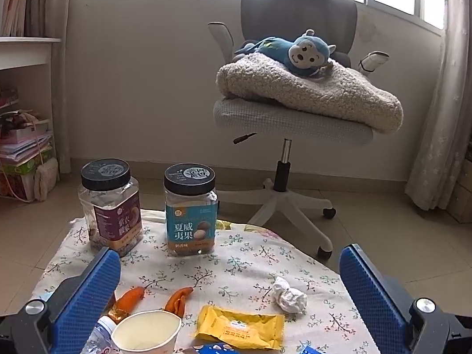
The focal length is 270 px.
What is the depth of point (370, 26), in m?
1.155
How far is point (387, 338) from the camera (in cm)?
6.7
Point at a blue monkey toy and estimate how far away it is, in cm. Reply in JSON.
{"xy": [305, 55], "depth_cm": 69.6}
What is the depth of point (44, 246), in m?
0.806
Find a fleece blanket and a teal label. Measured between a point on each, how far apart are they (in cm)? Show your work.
Fleece blanket: at (344, 95), depth: about 65.9 cm
Teal label: at (189, 225), depth: about 48.1 cm
Difference in the image plane: about 48.1 cm
Depth difference = 65.9 - 48.1 = 17.8 cm
Total distance = sqrt(difference in the image plane^2 + depth difference^2) = sqrt(48.1^2 + 17.8^2) = 51.3 cm
